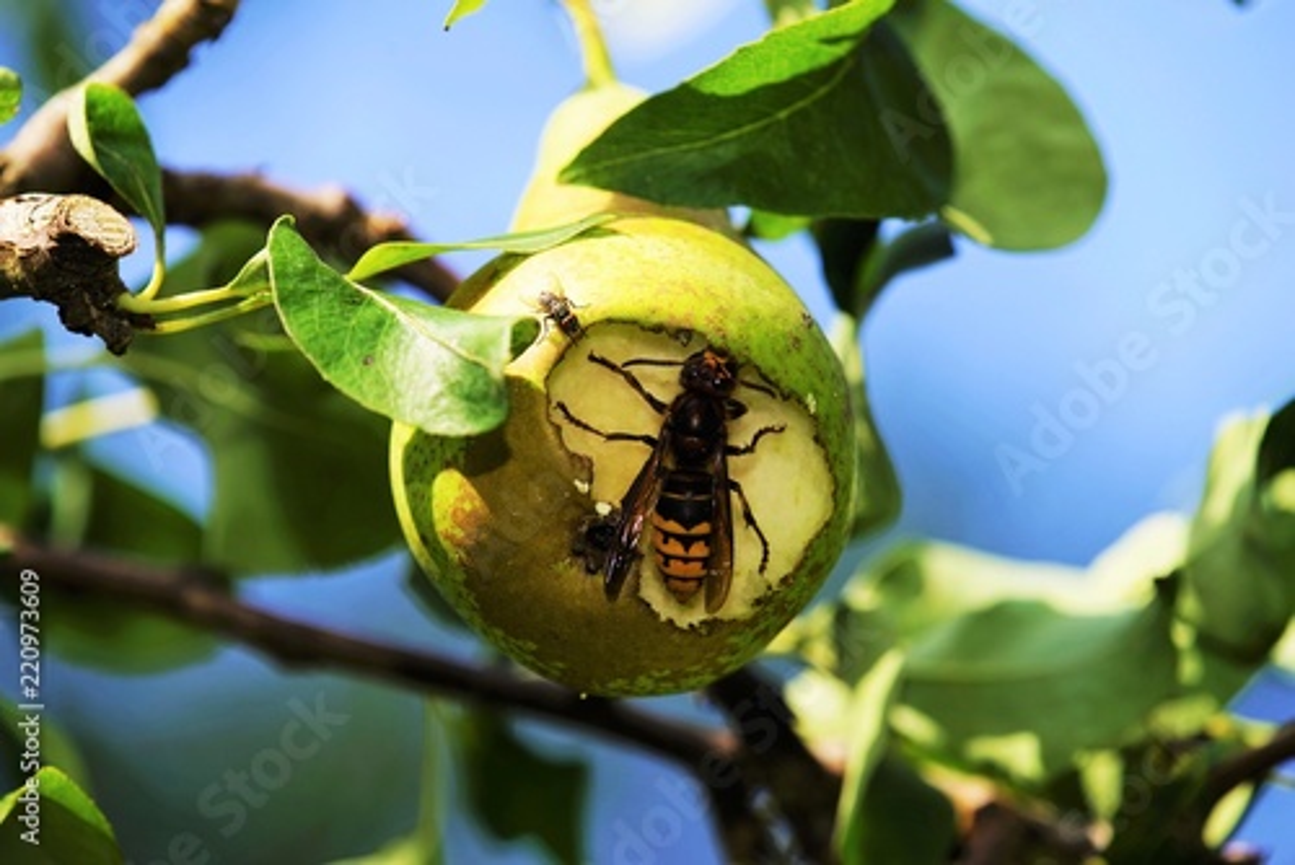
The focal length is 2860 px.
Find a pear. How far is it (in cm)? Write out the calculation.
Position in the image: (578, 475)
Edge pixels: (615, 692), (641, 97)
Size in pixels = sqrt((641 - 615)^2 + (692 - 97)^2) = 596 px
True size ≈ 6.2 cm
Depth = focal length * true size / size in pixels = 2860 * 6.2 / 596 = 29.8 cm
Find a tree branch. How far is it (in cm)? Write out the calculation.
Position in the image: (309, 213)
Edge pixels: (164, 177), (457, 278)
Size in pixels = sqrt((457 - 164)^2 + (278 - 177)^2) = 310 px
True size ≈ 4.1 cm
Depth = focal length * true size / size in pixels = 2860 * 4.1 / 310 = 37.8 cm
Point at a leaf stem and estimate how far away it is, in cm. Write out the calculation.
Position in the image: (180, 301)
Edge pixels: (117, 306), (255, 293)
Size in pixels = sqrt((255 - 117)^2 + (306 - 293)^2) = 139 px
True size ≈ 1.4 cm
Depth = focal length * true size / size in pixels = 2860 * 1.4 / 139 = 28.8 cm
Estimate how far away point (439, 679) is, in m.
0.409
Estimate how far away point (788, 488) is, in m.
0.307
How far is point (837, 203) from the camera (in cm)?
33.0
